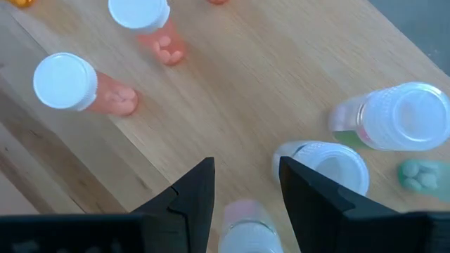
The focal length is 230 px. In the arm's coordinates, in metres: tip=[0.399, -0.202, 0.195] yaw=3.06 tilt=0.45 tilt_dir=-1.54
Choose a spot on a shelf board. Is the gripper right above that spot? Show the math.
Shelf board: at (232, 91)
Where the gripper would land: (248, 160)
Error right in the image ≈ -0.011 m
Error up in the image ≈ 0.048 m
Image right, in the arm's axes = (cos(yaw), sin(yaw)) = (cos(3.06), sin(3.06)) = (-0.997, 0.082)
Image up, in the arm's axes = (-sin(yaw), cos(yaw)) = (-0.082, -0.997)
Move = error right × image right + error up × image up = -0.011 × (-0.997, 0.082) + 0.048 × (-0.082, -0.997) = (0.007, -0.049) m
Goal = tip + move = (0.399, -0.202) + (0.007, -0.049) = (0.406, -0.251) m
Length of the move = √(0.007² + (-0.049)²) = 0.049 m
Lined up (within 0.02 m)? 0.049 ≥ 0.02, so no
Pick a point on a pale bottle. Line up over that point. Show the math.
Pale bottle: at (245, 228)
Where the gripper would land: (248, 160)
Error right in the image ≈ -0.003 m
Error up in the image ≈ -0.029 m
Image right, in the arm's axes = (cos(yaw), sin(yaw)) = (cos(3.06), sin(3.06)) = (-0.997, 0.082)
Image up, in the arm's axes = (-sin(yaw), cos(yaw)) = (-0.082, -0.997)
Move = error right × image right + error up × image up = -0.003 × (-0.997, 0.082) + (-0.029) × (-0.082, -0.997) = (0.005, 0.029) m
Goal = tip + move = (0.399, -0.202) + (0.005, 0.029) = (0.404, -0.173) m
Length of the move = √(0.005² + 0.029²) = 0.029 m
Already lined up (within 0.02 m)? 0.029 ≥ 0.02, so no
